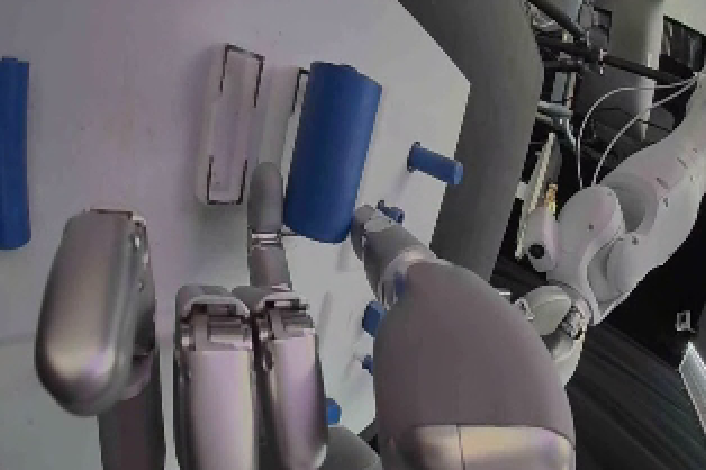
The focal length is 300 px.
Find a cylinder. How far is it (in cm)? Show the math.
Location: (331, 151)
Opposite edges: (295, 145), (365, 161)
Apparent size = sqrt((365 - 295)**2 + (161 - 145)**2) = 72 px
Physical size ~ 2.9 cm
Depth = focal length * physical size / apparent size = 300 * 2.9 / 72 = 12.1 cm
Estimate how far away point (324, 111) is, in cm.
11.3
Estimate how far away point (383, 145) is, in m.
0.205
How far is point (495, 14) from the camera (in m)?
0.291
